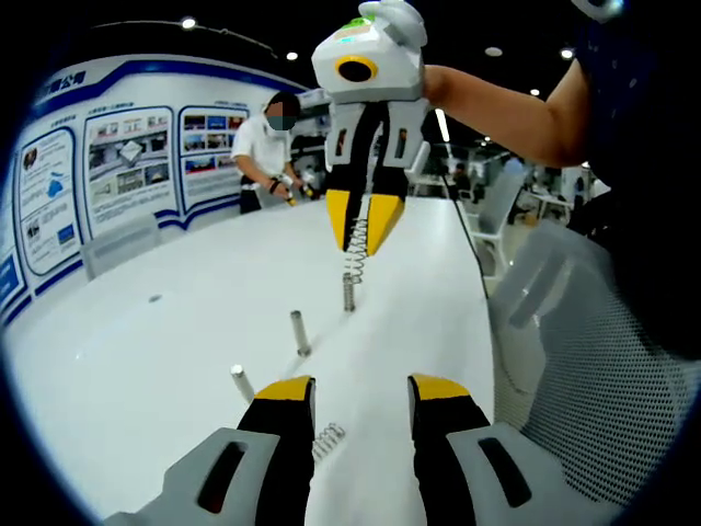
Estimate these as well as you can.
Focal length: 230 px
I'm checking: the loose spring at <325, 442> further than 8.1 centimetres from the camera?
Yep.
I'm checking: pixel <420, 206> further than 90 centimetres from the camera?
Yep.
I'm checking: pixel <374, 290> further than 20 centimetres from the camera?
Yep.
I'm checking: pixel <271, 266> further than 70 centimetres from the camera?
Nope.
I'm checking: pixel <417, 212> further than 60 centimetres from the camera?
Yep.
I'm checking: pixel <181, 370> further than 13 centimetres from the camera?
Yep.
